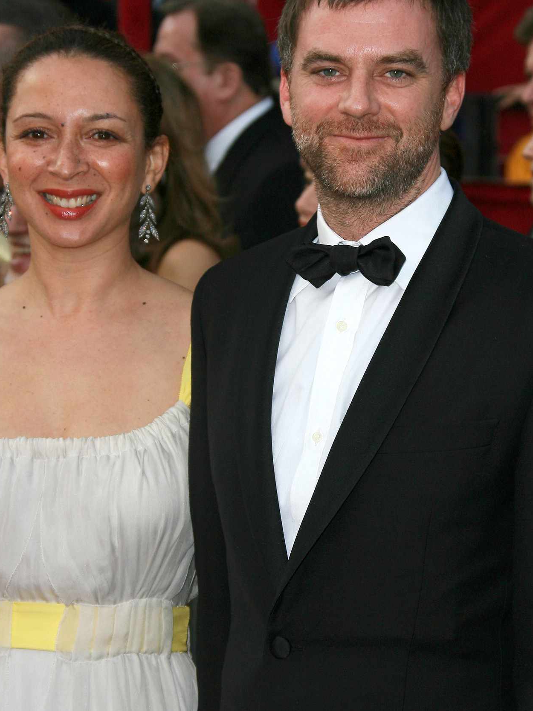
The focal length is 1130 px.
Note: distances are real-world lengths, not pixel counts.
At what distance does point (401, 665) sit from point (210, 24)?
135 inches

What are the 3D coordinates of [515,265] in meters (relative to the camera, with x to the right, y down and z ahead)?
(0.35, -0.13, 1.58)

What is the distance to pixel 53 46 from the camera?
213 cm

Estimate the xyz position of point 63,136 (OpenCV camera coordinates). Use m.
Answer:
(-0.37, -0.40, 2.06)

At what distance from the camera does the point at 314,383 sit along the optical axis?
5.36ft

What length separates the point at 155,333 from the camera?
2149mm

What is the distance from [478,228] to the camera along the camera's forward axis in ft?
5.39

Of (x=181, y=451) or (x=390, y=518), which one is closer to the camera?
(x=390, y=518)

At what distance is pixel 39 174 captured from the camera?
206cm

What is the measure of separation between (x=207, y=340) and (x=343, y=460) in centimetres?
39

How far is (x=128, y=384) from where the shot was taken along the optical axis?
2088mm

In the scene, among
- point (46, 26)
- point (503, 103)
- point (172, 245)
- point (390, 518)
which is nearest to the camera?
point (390, 518)

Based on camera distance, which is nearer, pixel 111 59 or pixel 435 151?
pixel 435 151

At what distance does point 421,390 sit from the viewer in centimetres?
154

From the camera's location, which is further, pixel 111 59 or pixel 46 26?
pixel 46 26

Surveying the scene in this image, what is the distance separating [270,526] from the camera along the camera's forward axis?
160 cm

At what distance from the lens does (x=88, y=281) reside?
216 cm

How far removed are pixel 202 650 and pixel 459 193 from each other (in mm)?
816

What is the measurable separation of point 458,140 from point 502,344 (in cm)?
153

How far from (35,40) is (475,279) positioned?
1.07 m

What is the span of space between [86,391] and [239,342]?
1.50 ft

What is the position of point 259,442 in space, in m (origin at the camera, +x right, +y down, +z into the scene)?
(-0.01, 0.13, 1.63)

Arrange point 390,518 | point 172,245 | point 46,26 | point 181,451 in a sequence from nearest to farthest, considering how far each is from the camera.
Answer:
1. point 390,518
2. point 181,451
3. point 172,245
4. point 46,26
